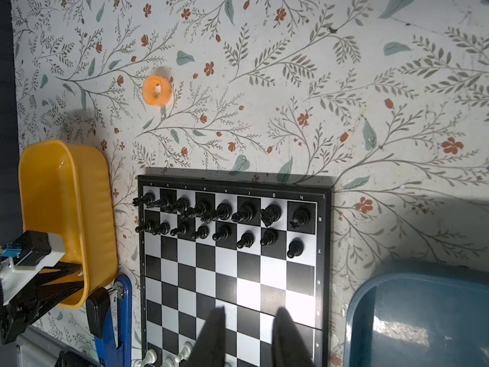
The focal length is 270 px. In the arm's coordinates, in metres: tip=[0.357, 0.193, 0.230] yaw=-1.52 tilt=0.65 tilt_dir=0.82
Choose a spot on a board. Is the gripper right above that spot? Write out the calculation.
Board: at (200, 276)
Going straight down, the gripper lands at: (344, 215)
Gap right in the picture ≈ -0.181 m
Gap up in the picture ≈ -0.088 m
Picture right, in the arm's axes = (cos(yaw), sin(yaw)) = (cos(-1.52), sin(-1.52)) = (0.051, -0.999)
Picture up, in the arm's axes = (-sin(yaw), cos(yaw)) = (0.999, 0.051)
Move = gap right × picture right + gap up × picture up = -0.181 × (0.051, -0.999) + (-0.088) × (0.999, 0.051) = (-0.097, 0.176) m
New position = tip + move = (0.357, 0.193) + (-0.097, 0.176) = (0.260, 0.369) m
Length of the move = √((-0.097)² + 0.176²) = 0.201 m
Lined up (within 0.02 m)? 0.201 ≥ 0.02, so no
